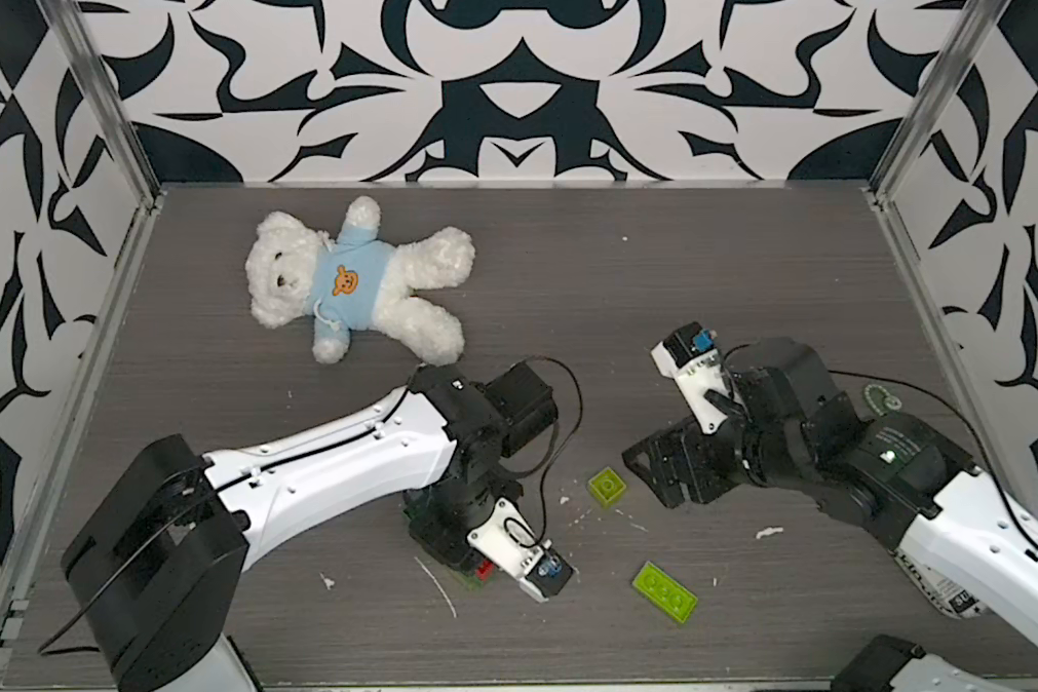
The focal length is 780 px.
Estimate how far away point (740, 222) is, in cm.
124.5
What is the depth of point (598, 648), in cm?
81.3
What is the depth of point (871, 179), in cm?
127.2
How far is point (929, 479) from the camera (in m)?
0.52
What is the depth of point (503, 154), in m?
1.24
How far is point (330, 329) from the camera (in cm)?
100.9
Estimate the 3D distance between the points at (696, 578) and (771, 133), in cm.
68.3
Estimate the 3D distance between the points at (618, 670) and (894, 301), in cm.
67.2
